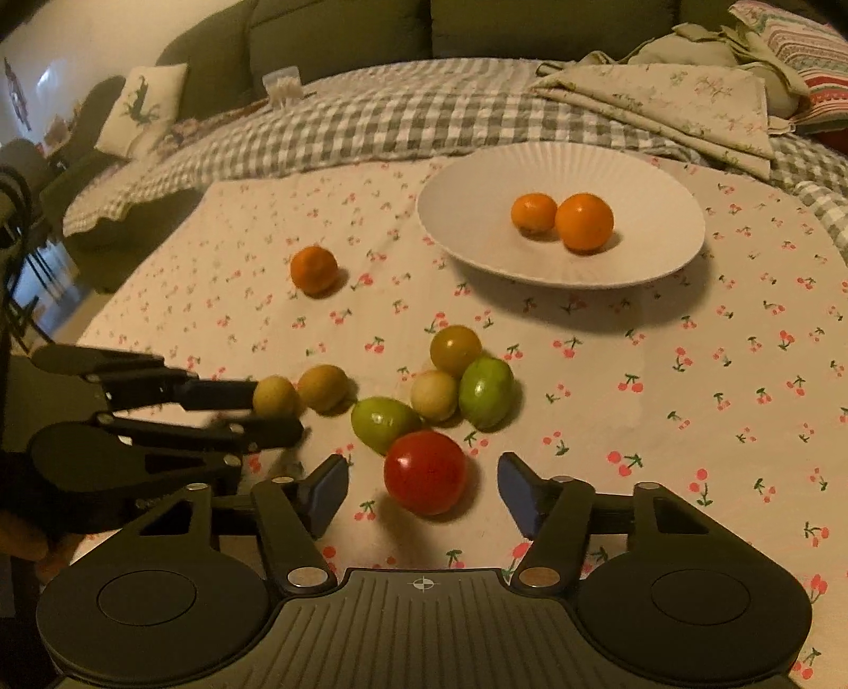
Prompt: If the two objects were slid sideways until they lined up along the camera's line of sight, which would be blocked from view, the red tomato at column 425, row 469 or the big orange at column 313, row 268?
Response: the big orange

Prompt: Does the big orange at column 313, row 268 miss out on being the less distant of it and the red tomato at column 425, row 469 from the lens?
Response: yes

